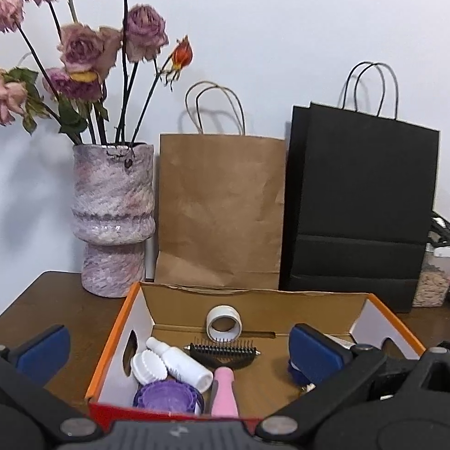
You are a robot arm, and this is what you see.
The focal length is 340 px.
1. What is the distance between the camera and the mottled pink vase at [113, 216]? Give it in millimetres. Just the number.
482
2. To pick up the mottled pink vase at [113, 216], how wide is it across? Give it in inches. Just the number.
4.8
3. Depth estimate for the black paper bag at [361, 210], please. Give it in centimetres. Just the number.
47.7
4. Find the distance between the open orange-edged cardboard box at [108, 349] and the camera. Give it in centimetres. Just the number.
28.9
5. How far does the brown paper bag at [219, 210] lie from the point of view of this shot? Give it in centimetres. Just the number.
53.5
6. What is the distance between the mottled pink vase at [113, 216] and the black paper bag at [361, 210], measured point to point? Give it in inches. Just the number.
14.8
